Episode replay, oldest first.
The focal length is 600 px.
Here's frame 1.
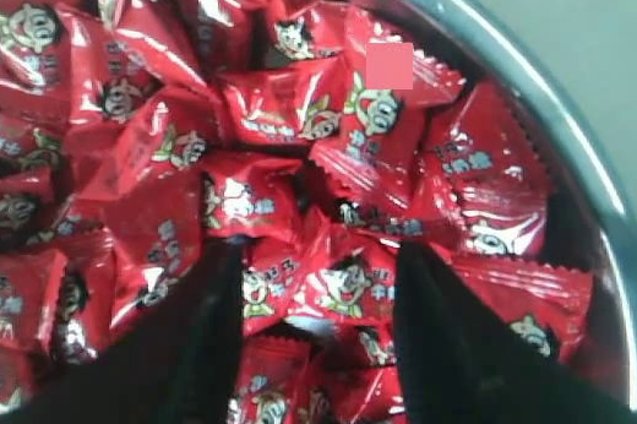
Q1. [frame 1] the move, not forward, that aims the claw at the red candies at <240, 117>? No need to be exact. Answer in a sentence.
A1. The lateral and vertical move bringing the gripper in line with the red candies at <240, 117> is 2 cm to the left and 2 cm up.

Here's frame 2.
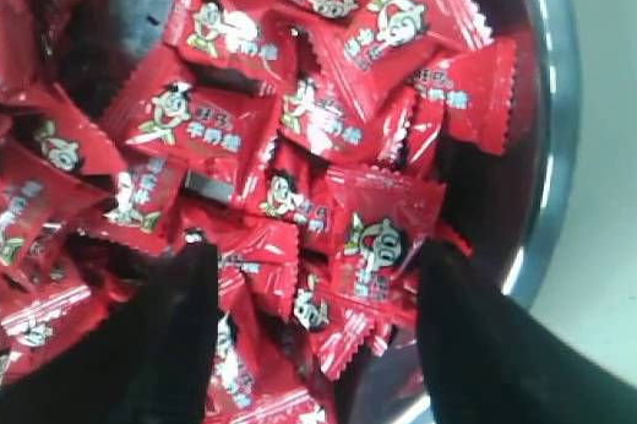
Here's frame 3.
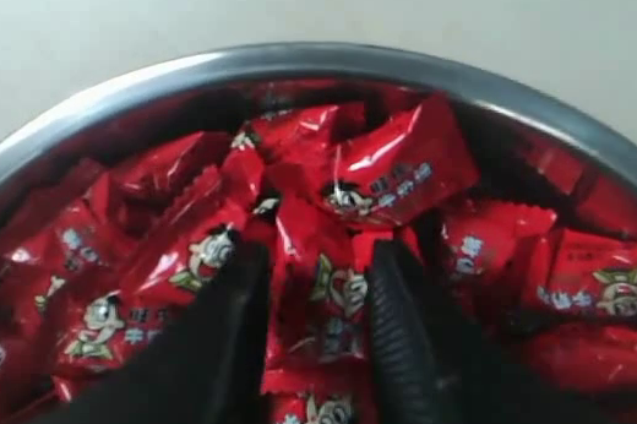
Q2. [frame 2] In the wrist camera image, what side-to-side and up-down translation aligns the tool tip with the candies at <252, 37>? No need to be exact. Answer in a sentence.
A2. The gripper is lined up with the candies at <252, 37> once it moves 2 cm to the left and 4 cm up.

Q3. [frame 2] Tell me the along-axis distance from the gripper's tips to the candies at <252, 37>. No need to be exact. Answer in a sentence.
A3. The remaining forward travel before the fingers are even with the candies at <252, 37> is 5 cm.

